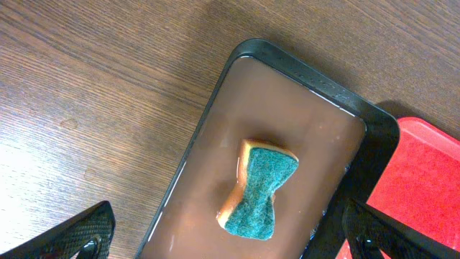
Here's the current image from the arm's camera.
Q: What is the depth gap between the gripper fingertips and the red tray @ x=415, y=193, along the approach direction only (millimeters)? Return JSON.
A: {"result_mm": 156}
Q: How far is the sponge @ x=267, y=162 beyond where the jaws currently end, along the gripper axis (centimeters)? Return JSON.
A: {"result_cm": 11.4}
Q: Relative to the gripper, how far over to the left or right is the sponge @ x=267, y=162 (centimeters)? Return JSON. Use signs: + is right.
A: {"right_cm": 3.5}
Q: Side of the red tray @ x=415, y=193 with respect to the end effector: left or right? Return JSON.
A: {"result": "right"}
